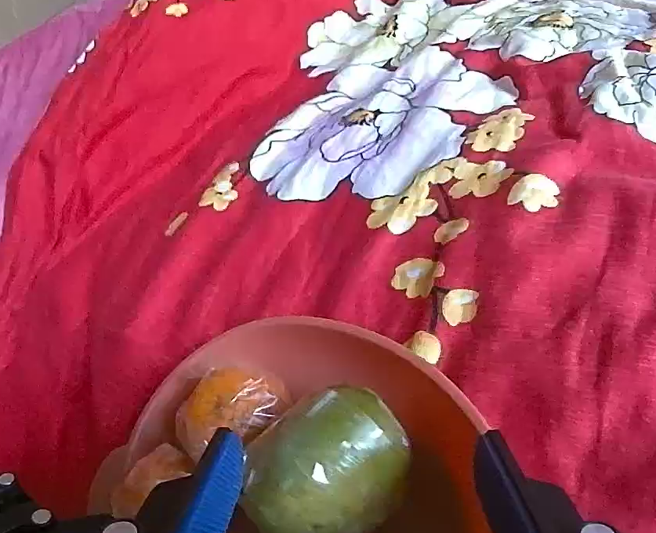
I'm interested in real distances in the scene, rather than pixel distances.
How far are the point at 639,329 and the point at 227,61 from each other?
13.84 inches

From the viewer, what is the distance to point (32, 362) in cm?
26.4

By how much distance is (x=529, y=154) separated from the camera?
0.657 ft

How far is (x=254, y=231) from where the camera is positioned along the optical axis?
0.24 m

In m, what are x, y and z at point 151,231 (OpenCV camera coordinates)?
(-0.110, -0.023, 0.287)

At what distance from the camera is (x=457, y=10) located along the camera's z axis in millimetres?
366

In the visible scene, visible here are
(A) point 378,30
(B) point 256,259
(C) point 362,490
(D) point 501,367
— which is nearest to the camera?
(C) point 362,490

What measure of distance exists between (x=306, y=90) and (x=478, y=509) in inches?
12.45

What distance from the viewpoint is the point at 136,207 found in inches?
12.90

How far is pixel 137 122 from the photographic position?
34.9cm

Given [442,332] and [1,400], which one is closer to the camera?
[442,332]

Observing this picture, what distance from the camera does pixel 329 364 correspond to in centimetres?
16.3

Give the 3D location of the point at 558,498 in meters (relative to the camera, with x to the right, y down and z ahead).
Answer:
(0.045, 0.045, 0.079)

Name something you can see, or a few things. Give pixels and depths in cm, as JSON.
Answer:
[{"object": "pink bowl", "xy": [441, 398], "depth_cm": 13.2}, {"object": "wrapped green fruit", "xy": [328, 476], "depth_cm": 11.9}]

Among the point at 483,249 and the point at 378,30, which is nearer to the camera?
the point at 483,249

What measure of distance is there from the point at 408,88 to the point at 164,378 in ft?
0.72

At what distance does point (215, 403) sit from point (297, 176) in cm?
13.7

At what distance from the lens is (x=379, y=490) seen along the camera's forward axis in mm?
118
